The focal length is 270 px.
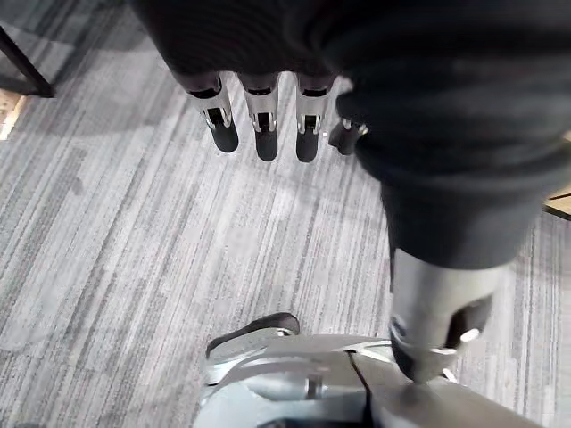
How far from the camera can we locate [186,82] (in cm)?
11.4

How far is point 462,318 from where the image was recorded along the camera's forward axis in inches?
2.84

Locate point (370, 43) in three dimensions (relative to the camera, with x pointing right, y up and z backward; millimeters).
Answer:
(16, 36, -54)

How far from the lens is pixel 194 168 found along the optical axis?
0.594 meters

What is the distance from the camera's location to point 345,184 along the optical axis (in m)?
0.667

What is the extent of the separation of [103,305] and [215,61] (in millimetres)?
579

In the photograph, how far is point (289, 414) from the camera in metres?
0.102

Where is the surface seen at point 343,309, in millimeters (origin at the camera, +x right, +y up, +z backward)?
(115, -197, -600)

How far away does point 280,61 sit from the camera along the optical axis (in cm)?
8.2

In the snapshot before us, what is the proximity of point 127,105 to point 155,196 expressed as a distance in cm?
21.7

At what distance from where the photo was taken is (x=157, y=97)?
0.608 m

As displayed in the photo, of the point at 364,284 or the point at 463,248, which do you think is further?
the point at 364,284

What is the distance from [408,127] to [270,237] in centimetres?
54.8

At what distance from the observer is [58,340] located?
1.598 ft

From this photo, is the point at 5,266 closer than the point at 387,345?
No

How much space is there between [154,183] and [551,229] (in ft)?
3.605

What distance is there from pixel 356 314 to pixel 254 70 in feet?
1.959

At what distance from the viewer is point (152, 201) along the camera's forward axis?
1.845 ft

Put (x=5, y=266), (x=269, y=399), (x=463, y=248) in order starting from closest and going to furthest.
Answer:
1. (x=463, y=248)
2. (x=269, y=399)
3. (x=5, y=266)

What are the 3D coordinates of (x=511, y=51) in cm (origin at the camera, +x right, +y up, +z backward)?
(3.8, 2.9, -4.6)

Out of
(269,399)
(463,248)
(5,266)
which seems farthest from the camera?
(5,266)

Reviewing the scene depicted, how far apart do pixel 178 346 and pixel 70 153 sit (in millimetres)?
447

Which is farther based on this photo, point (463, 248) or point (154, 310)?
point (154, 310)
